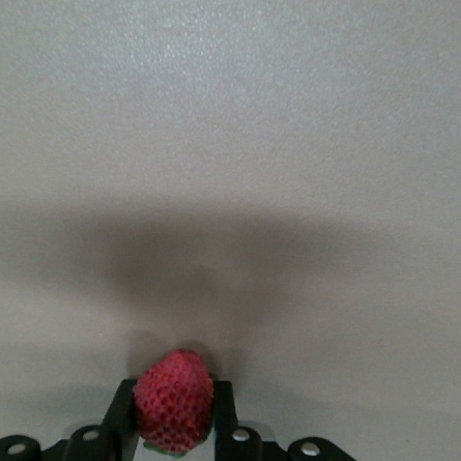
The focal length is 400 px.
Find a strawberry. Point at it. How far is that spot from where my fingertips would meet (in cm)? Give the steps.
Where the fingertips would meet: pixel (174, 404), depth: about 16.4 cm
Strawberry: pixel (174, 391), depth: about 13.0 cm
Ahead = object depth - fingertip depth = 13.0 - 16.4 = -3.4 cm
Right of the fingertips: about 0.2 cm
Down from the fingertips: about -1.7 cm
Straight-line distance = sqrt(ahead^2 + right^2 + down^2) = sqrt((-3.4)^2 + 0.2^2 + (-1.7)^2) = 3.8 cm
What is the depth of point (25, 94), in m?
0.13
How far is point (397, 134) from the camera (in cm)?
13.0
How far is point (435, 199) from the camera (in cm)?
13.6
